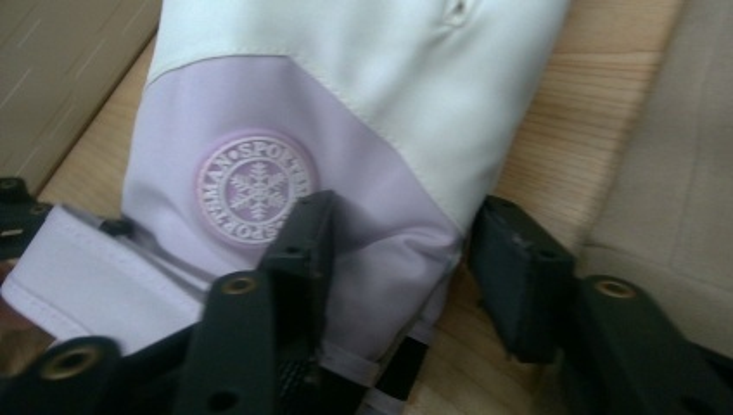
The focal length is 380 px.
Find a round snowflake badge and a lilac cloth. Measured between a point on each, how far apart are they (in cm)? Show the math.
Round snowflake badge: at (254, 187), depth: about 9.8 cm
Lilac cloth: at (389, 225), depth: about 9.5 cm
Offset in the image plane: about 3.6 cm
Depth offset = 9.8 - 9.5 = 0.3 cm
Straight-line distance = sqrt(offset in the image plane^2 + depth offset^2) = sqrt(3.6^2 + 0.3^2) = 3.6 cm
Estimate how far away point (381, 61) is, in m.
0.091
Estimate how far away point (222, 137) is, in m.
0.097
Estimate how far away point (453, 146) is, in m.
0.090
